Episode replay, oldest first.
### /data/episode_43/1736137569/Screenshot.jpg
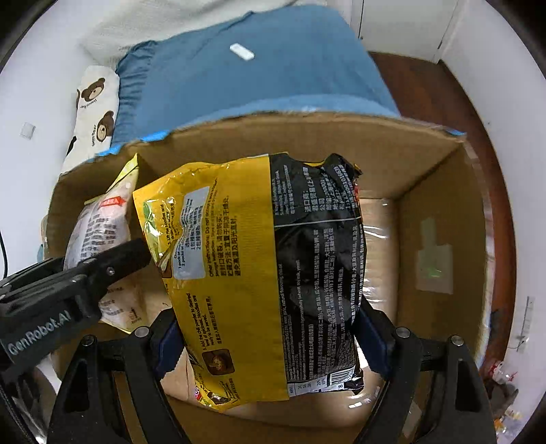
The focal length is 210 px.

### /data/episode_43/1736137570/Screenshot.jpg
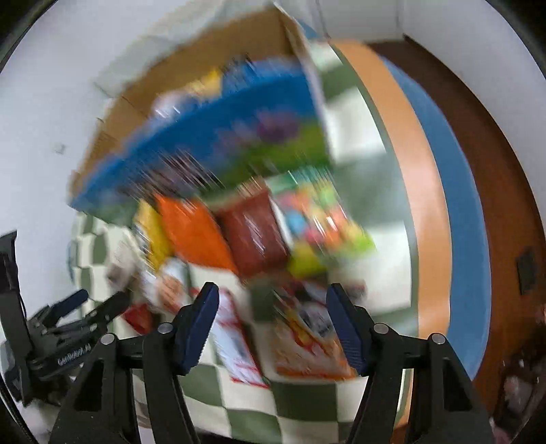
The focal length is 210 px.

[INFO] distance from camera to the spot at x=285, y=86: 10 centimeters
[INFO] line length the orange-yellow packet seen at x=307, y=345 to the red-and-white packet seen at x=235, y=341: 7 centimeters
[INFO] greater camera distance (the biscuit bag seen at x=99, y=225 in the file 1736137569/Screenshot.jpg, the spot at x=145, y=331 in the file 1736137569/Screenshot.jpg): the biscuit bag seen at x=99, y=225 in the file 1736137569/Screenshot.jpg
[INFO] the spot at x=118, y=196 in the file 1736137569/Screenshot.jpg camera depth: 11 centimeters
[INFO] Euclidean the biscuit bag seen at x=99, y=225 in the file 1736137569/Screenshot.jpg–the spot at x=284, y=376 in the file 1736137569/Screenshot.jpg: 13 centimeters
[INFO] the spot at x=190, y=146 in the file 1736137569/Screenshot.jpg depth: 12 centimeters
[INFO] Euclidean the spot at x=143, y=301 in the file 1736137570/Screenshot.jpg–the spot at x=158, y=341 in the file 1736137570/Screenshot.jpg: 24 centimeters
